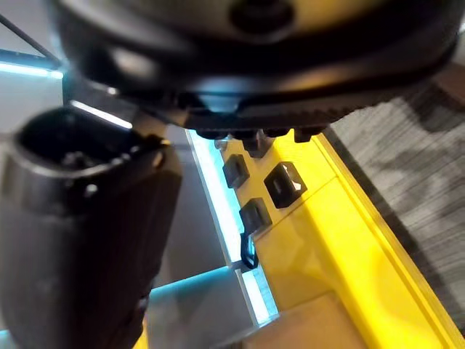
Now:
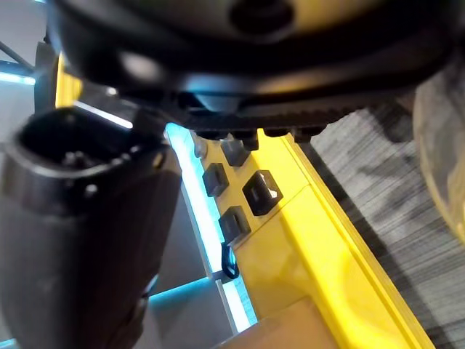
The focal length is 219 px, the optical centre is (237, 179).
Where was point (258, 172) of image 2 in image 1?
[280, 164]
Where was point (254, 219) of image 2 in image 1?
[276, 212]
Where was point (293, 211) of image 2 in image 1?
[318, 203]
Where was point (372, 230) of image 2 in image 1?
[402, 226]
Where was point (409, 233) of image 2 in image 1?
[444, 230]
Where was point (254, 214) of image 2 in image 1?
[276, 206]
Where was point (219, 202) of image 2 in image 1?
[239, 194]
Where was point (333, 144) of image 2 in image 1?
[361, 135]
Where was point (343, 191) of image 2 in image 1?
[371, 184]
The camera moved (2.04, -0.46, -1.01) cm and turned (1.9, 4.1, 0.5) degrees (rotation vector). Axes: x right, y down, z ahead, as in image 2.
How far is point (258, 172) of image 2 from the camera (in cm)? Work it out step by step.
In image 1: (280, 164)
Lens distortion: small
Corrected for the turn = (280, 164) rotated by (-1.9, -4.1, -0.5) degrees = (264, 171)
Shift in x = 264 - 258 = 6 px, too small to triangulate
Estimated depth ≈ 67.3 cm
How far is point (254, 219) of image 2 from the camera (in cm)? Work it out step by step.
In image 1: (276, 212)
Lens distortion: small
Corrected for the turn = (276, 212) rotated by (-1.9, -4.1, -0.5) degrees = (260, 219)
Shift in x = 260 - 254 = 6 px, too small to triangulate
Estimated depth ≈ 75.7 cm
